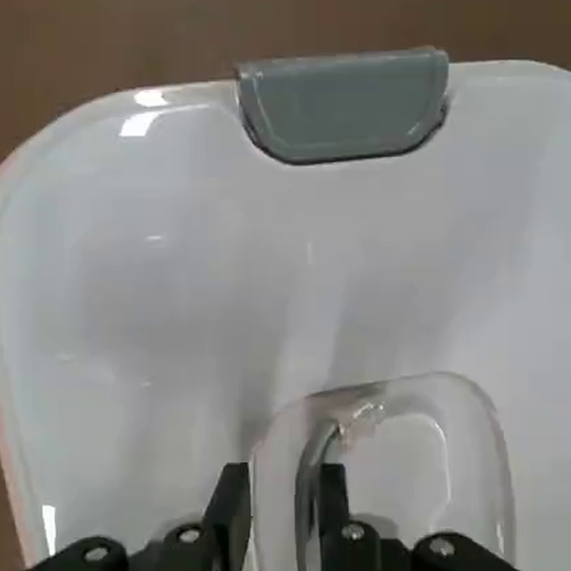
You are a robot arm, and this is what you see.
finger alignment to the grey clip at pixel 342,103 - right: 16 mm, up: 114 mm
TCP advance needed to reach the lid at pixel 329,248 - 15 mm
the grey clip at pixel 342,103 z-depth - 156 mm
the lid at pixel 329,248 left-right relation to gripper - right
